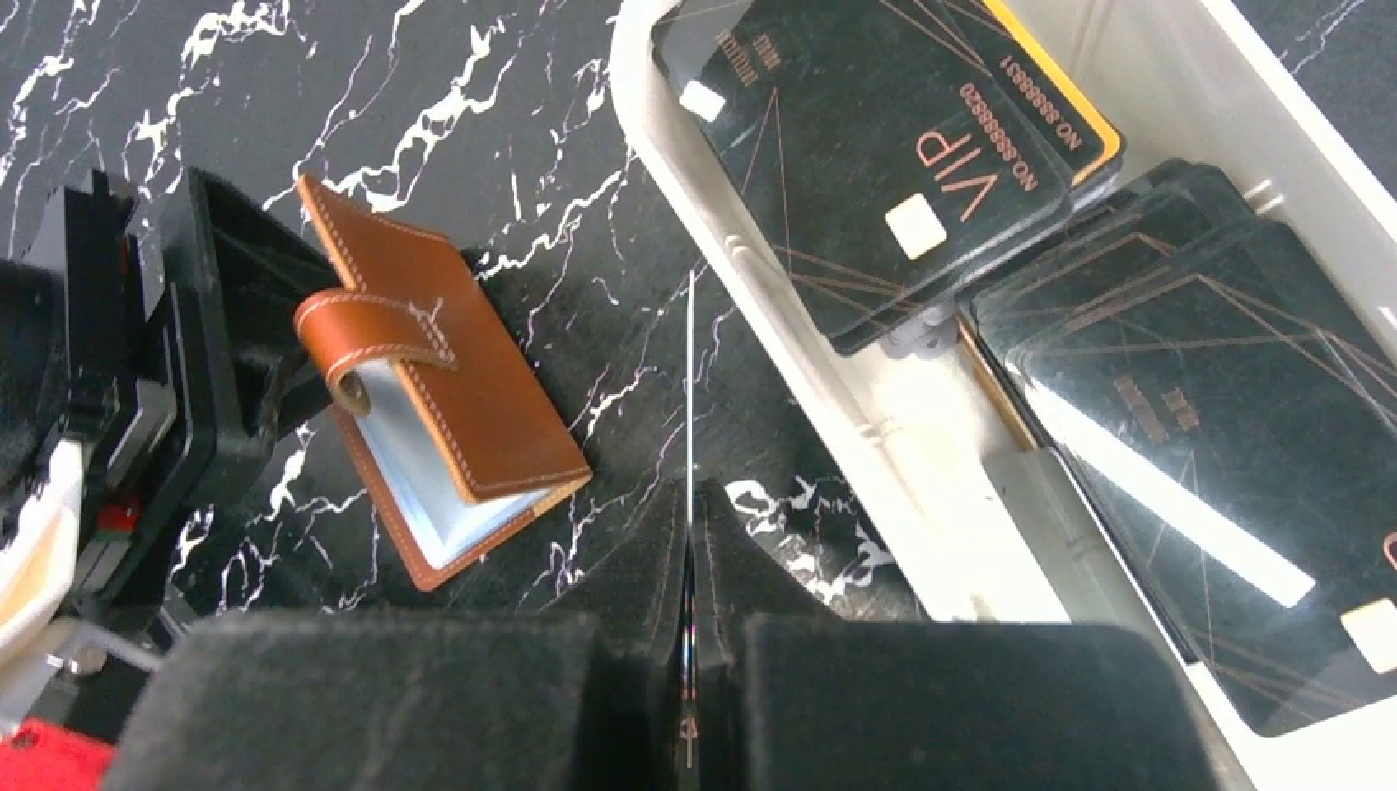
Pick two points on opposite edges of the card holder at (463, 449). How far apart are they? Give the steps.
True size ≈ 13.2 cm
Edge pixels: (298, 187), (509, 537)
Apparent size = √((509 - 298)² + (537 - 187)²) = 409 px
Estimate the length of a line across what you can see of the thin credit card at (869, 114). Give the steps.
True size ≈ 5.4 cm
Edge pixels: (740, 193), (972, 52)
Apparent size = √((972 - 740)² + (193 - 52)²) = 271 px
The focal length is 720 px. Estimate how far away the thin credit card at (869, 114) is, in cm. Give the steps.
Distance = focal length · true size / apparent size = 720 · 5.4 / 271 = 14.3 cm
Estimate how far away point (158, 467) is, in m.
0.150
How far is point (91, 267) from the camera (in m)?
0.159
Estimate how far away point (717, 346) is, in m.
0.235
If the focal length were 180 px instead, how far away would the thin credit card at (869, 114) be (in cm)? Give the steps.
Distance = focal length · true size / apparent size = 180 · 5.4 / 271 = 3.6 cm
